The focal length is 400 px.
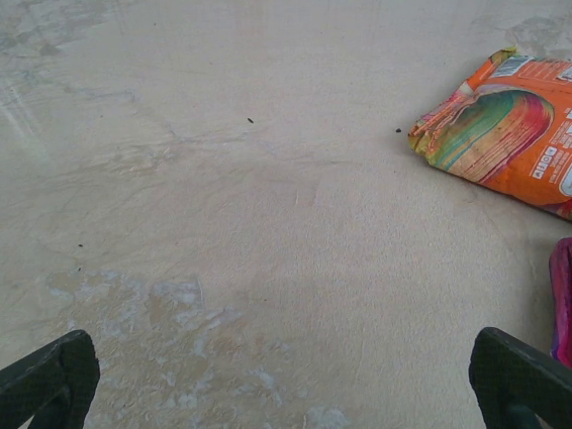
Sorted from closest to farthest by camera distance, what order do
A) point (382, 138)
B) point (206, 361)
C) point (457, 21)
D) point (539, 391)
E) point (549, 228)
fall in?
1. point (539, 391)
2. point (206, 361)
3. point (549, 228)
4. point (382, 138)
5. point (457, 21)

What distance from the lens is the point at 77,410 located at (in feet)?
0.283

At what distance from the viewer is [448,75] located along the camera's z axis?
0.276 m

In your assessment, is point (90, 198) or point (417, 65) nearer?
point (90, 198)

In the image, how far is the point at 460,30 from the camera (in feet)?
1.030

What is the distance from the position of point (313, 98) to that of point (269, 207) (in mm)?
96

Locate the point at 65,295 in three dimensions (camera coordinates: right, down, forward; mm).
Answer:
(-100, 37, 175)

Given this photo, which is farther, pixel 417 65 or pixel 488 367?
pixel 417 65

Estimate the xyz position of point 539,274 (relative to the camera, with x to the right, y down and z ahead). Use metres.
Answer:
(0.115, 0.027, 0.180)

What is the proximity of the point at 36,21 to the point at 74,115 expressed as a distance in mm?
154

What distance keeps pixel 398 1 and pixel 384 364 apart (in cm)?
31.9

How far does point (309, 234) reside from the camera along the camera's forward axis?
194mm

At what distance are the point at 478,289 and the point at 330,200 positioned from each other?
0.081 meters

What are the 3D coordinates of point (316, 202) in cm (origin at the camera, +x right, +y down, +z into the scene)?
(1.6, -0.6, 20.7)

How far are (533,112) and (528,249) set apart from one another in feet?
0.230

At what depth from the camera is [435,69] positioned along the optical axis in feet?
0.922

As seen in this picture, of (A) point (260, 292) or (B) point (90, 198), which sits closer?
(A) point (260, 292)

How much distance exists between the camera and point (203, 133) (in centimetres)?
24.1

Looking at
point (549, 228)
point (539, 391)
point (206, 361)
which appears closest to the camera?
point (539, 391)

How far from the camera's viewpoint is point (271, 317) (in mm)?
168

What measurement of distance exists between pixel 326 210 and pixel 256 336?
0.074 metres

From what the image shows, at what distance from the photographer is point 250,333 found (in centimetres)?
16.4

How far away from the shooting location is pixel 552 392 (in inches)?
2.64
